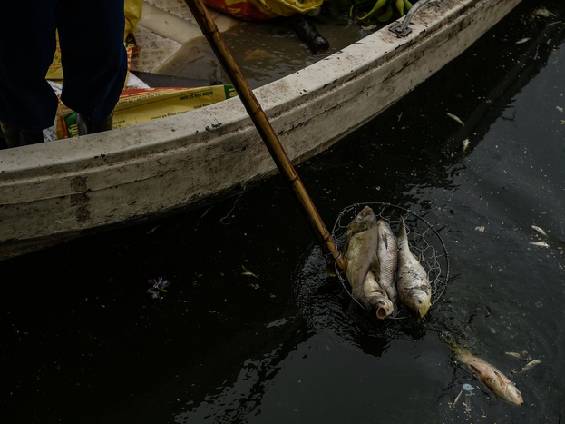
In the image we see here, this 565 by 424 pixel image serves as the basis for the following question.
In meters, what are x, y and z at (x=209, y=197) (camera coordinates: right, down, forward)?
(-0.49, -0.10, 3.92)

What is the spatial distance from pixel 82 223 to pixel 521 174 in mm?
3151

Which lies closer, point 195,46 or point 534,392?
point 534,392

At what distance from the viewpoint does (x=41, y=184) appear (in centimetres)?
310

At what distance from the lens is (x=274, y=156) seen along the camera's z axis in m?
3.16

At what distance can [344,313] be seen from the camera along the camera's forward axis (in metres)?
3.57

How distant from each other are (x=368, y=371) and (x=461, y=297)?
808 millimetres

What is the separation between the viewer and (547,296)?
3.69m

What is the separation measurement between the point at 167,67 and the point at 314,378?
2.54 metres

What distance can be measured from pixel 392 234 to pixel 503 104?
2.07 metres

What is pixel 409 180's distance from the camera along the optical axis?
14.3 ft

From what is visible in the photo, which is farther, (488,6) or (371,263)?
(488,6)

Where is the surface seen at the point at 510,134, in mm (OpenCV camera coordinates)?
(1853, -628, 4734)

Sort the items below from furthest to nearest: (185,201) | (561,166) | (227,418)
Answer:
(561,166), (185,201), (227,418)

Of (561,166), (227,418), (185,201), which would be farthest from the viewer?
(561,166)

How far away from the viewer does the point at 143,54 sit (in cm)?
449

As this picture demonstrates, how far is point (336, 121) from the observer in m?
4.19

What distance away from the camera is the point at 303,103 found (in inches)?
149

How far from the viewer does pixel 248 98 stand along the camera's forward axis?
2.99 m

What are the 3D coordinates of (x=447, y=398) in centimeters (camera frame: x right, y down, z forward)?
(92, 103, 323)

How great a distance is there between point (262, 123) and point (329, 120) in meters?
1.16

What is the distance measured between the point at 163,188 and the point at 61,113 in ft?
2.42

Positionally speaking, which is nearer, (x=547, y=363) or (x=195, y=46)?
(x=547, y=363)
